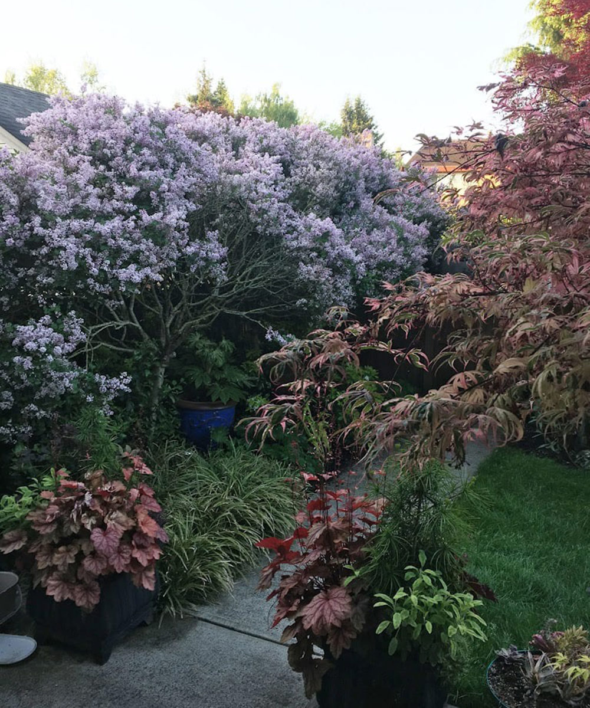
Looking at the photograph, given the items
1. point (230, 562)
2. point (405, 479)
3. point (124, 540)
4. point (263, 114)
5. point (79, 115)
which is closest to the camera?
point (405, 479)

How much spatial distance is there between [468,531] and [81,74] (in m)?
45.5

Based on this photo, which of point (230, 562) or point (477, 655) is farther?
point (230, 562)

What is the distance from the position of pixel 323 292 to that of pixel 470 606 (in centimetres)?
327

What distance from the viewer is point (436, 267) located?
7938 millimetres

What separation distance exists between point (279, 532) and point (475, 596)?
160 centimetres

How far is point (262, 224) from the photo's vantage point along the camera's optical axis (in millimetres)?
4707

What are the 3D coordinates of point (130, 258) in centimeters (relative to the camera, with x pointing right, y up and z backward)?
(-105, 61, -388)

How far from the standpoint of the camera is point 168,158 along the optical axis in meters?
4.37

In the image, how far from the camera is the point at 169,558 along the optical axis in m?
3.21

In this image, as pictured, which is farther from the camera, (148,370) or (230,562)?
(148,370)

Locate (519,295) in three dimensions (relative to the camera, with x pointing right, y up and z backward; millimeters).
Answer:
(767, 201, -2078)

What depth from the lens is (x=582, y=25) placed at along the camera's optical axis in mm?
10406

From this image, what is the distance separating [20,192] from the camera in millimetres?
3682

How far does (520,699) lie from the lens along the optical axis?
85.6 inches

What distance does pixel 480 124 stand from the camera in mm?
3072

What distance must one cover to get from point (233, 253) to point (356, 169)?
2257 millimetres

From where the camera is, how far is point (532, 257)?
202 cm

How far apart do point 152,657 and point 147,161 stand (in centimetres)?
314

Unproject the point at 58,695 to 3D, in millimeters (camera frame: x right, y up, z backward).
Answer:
(-954, -1375, -2449)

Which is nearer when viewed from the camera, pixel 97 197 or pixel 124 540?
pixel 124 540

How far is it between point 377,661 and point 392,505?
534 mm

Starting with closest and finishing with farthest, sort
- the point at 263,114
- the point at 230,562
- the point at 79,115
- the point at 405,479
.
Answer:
the point at 405,479 < the point at 230,562 < the point at 79,115 < the point at 263,114
